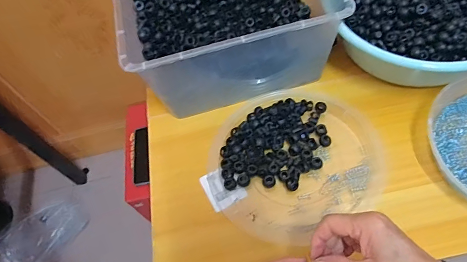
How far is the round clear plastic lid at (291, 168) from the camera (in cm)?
48.5
